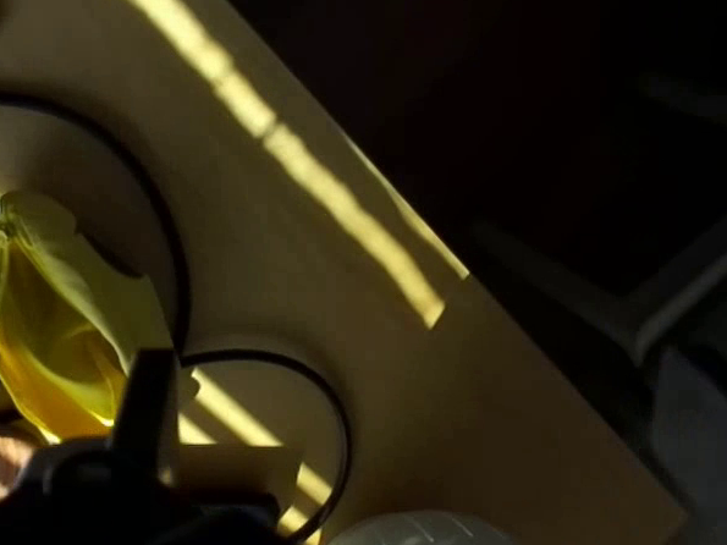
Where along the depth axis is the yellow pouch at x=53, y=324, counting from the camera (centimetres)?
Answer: 49.0 centimetres
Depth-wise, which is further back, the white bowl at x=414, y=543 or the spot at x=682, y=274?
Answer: the spot at x=682, y=274
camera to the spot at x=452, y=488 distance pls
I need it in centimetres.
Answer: 69.6 centimetres
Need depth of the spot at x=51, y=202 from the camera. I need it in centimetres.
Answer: 49.4 centimetres
